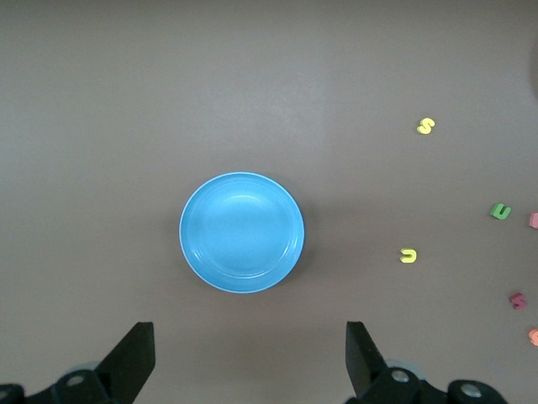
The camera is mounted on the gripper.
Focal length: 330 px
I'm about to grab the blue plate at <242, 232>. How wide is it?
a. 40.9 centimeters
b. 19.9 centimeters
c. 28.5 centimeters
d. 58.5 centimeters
b. 19.9 centimeters
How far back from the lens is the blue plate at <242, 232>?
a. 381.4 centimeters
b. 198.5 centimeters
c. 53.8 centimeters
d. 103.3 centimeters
c. 53.8 centimeters
